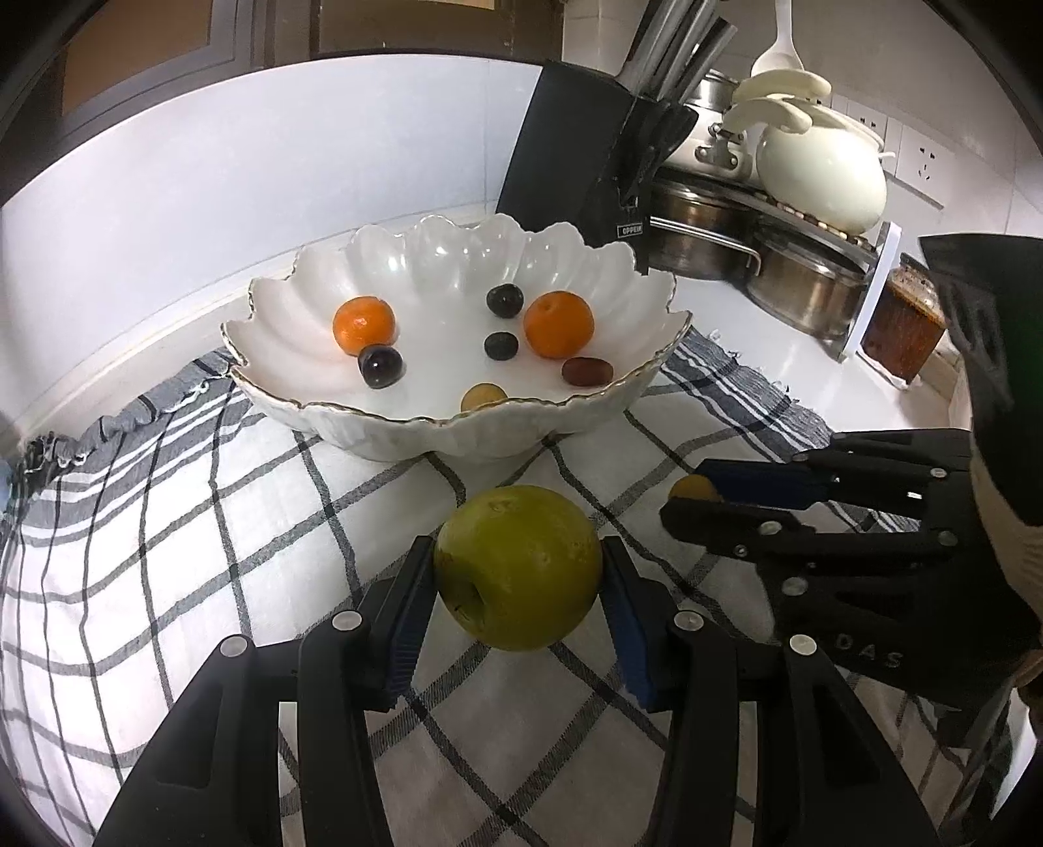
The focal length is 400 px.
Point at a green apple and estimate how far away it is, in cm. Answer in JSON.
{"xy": [519, 554], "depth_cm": 9.4}
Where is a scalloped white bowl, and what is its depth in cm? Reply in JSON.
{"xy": [436, 272], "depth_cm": 32.4}
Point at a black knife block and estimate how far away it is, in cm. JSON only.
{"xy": [581, 145], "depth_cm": 26.3}
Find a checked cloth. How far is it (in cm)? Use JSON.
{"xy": [193, 522], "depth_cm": 16.7}
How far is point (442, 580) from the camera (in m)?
0.102
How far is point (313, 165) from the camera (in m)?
0.262
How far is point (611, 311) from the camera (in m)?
0.271
